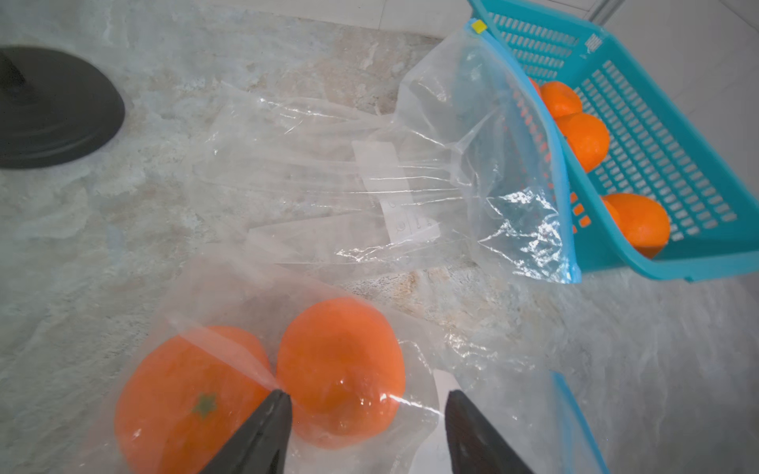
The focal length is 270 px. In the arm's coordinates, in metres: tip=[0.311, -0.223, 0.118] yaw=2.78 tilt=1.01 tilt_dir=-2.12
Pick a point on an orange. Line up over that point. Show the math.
Orange: pixel (354, 395)
Going straight down, the gripper lands at: (345, 396)
Error right in the picture ~ 0.004 m
Error up in the picture ~ 0.000 m
Picture right, in the arm's axes = (cos(yaw), sin(yaw)) = (cos(2.78), sin(2.78)) = (-0.935, 0.354)
Picture up, in the arm's axes = (-sin(yaw), cos(yaw)) = (-0.354, -0.935)
Move = error right * picture right + error up * picture up = 0.004 * (-0.935, 0.354) + 0.000 * (-0.354, -0.935) = (-0.004, 0.001) m
Target = tip + move = (0.311, -0.223) + (-0.004, 0.001) = (0.307, -0.222) m
Distance to move = sqrt((-0.004)**2 + 0.001**2) = 0.004 m
Already lined up (within 0.02 m)? 0.004 < 0.02, so yes
